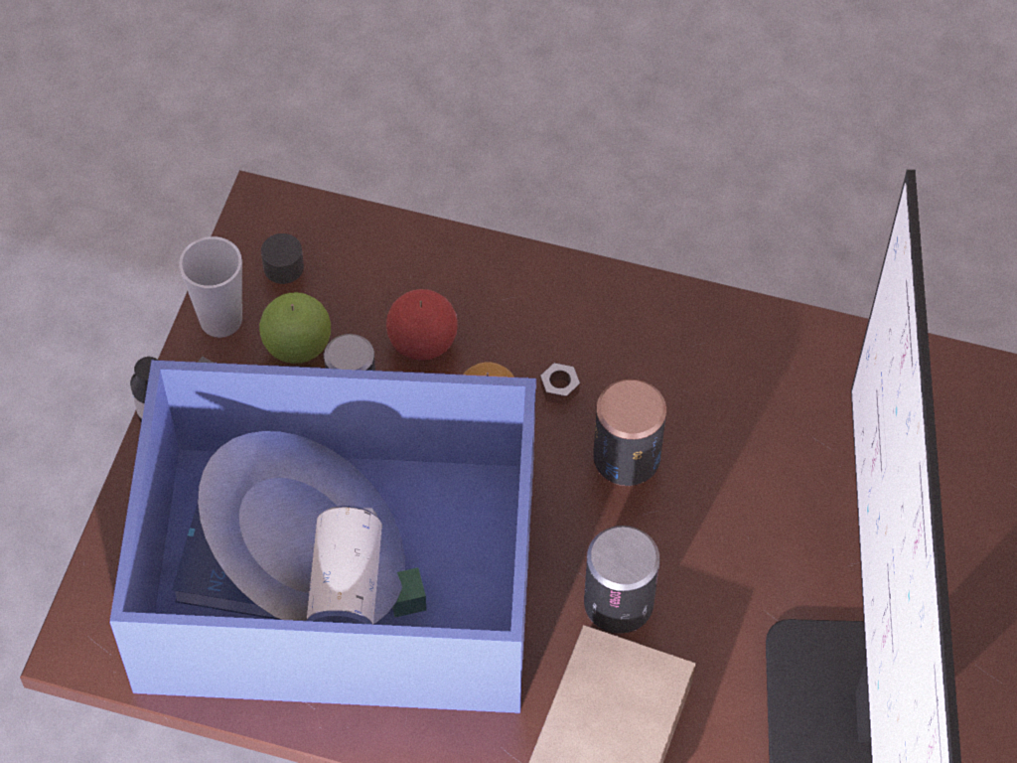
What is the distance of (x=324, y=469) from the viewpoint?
2.435m

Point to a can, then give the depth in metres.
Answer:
(345, 566), 2.270 metres

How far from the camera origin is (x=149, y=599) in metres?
2.379

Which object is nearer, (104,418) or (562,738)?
(562,738)

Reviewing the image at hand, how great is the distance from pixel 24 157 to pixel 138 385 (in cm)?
116.9

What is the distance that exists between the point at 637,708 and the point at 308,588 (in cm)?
35.5

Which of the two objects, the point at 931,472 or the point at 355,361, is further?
the point at 355,361

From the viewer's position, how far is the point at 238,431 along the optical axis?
2.480 metres

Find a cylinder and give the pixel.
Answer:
[282, 258]

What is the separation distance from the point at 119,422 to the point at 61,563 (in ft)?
0.770

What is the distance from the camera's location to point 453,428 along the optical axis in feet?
8.037

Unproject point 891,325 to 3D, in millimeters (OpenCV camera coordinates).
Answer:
(356, -52, 2131)

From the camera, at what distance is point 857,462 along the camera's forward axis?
232.7 centimetres

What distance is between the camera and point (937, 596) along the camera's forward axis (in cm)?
185.3

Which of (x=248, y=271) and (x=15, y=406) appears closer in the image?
(x=248, y=271)

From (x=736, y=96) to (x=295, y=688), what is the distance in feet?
5.199

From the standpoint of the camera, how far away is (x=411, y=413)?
2.428 meters

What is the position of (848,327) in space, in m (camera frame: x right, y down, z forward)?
(0.388, -0.062, 2.612)

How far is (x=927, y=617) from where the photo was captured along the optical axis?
6.214ft
